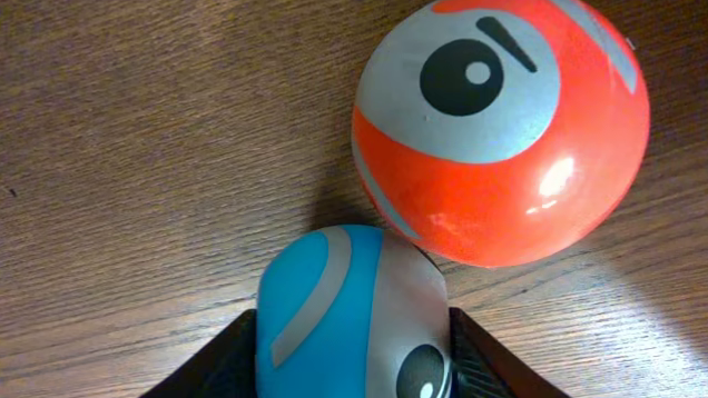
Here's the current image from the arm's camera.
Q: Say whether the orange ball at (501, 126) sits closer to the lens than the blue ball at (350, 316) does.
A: yes
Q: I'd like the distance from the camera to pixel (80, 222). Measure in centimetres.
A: 13.6 cm
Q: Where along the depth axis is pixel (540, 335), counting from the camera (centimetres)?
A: 12.8 cm
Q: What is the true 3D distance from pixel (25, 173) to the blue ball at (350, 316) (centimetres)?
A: 13.7 cm
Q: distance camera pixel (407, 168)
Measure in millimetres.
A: 62 mm
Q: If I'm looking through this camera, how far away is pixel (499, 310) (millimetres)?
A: 127 mm
